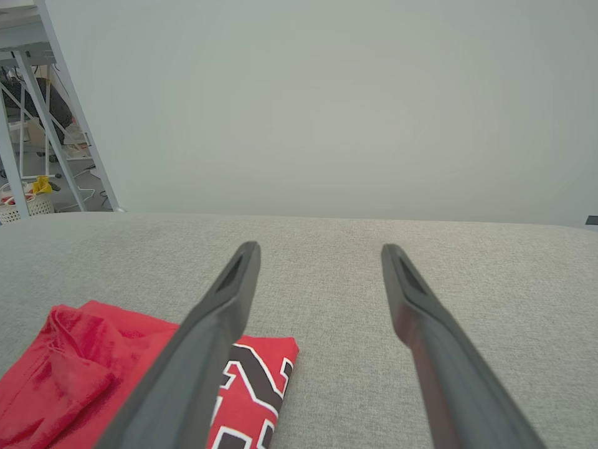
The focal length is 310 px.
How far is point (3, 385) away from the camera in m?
0.21

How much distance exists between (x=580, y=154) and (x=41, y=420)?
79.3 cm

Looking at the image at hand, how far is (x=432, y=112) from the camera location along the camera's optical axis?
1.817ft

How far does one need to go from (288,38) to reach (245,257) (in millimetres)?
585

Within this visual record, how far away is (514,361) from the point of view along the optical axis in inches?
9.10

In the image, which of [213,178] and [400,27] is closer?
[400,27]

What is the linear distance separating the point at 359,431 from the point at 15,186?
1.47 m

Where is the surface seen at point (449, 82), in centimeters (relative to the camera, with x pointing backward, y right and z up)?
(-52.4, 26.4, 25.1)

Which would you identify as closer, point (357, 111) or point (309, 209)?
point (357, 111)

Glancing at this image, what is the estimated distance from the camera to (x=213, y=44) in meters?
0.60

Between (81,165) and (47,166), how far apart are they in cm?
32.0

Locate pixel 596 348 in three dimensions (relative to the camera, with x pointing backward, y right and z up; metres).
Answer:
(-0.235, 0.244, -0.102)

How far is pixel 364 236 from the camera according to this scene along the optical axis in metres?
0.42

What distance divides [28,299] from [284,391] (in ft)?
1.07

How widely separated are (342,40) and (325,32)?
0.03m

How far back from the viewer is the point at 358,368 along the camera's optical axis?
23.7cm

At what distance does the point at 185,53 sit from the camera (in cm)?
62.9

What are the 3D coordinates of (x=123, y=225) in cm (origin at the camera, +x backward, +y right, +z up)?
(-50.3, -28.5, -0.1)

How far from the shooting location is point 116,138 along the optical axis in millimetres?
780

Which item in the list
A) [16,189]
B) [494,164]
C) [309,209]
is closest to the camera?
[494,164]

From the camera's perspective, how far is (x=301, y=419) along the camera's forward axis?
0.685 ft

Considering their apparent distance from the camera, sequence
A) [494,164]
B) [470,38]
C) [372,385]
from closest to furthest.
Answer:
[372,385] → [470,38] → [494,164]
